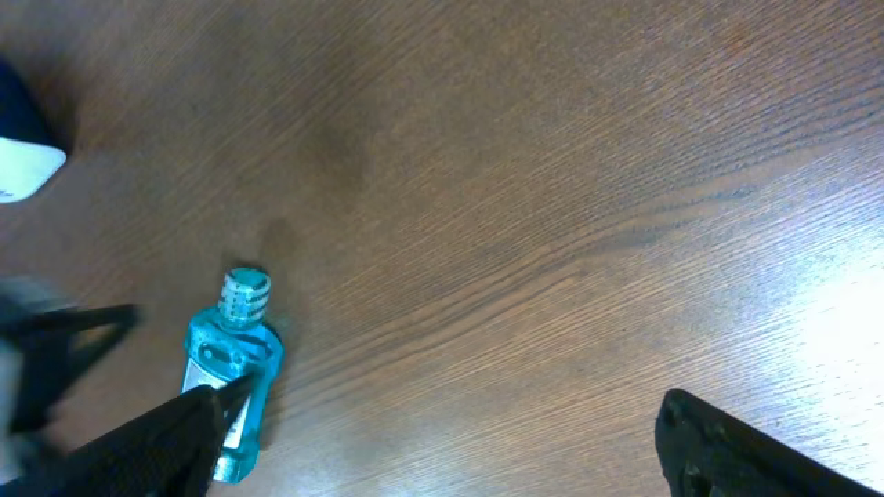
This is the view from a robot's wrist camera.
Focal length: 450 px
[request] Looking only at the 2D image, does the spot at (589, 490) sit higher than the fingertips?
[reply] no
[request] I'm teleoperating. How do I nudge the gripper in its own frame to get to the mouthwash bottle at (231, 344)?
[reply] left 5.8 inches; down 4.8 inches; forward 7.3 inches
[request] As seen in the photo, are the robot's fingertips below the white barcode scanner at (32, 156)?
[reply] yes
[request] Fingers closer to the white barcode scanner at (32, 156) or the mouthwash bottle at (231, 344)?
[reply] mouthwash bottle
